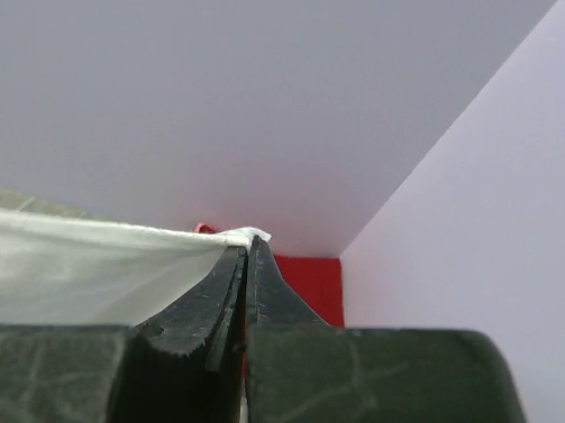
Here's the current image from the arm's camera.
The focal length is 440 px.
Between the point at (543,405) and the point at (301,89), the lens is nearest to the point at (543,405).
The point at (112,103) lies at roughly 56.1 cm from the camera.
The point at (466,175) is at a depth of 51.7 cm.
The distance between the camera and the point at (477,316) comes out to 44.2 cm.
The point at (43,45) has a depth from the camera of 50.3 cm.
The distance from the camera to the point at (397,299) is 58.0 cm.
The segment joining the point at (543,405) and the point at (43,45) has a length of 61.8 cm.
